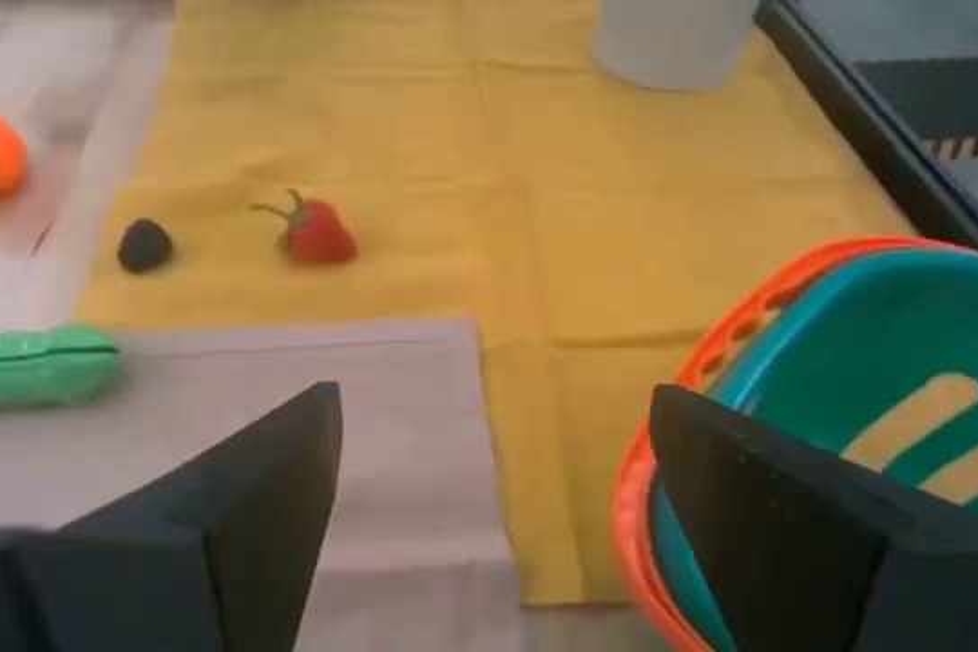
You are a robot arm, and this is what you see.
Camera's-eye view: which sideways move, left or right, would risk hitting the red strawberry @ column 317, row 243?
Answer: left
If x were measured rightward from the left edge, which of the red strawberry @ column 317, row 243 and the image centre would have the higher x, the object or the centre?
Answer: the centre
